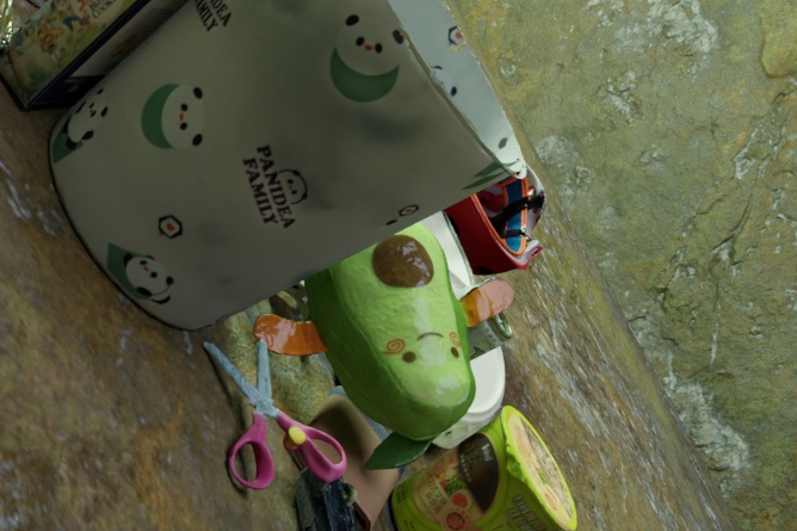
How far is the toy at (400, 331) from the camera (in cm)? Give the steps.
Edge pixels: (357, 407), (505, 282)
Physical span ≈ 15.1 cm
Apparent span = √((505 - 357)² + (407 - 282)²) = 194 px
Focal length ≈ 1090 px
Distance from the camera = focal length · physical span / apparent span = 1090 · 15.1 / 194 = 84.8 cm
